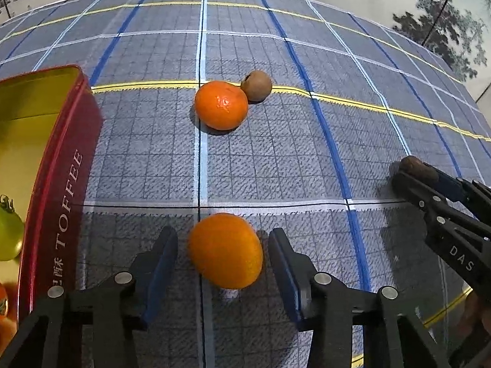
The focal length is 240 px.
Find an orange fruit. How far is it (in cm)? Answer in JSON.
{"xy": [224, 246], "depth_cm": 9.9}
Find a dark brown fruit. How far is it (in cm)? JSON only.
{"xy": [256, 84], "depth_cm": 17.3}
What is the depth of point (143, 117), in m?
0.17
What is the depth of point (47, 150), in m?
0.09
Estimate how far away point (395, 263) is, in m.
0.13
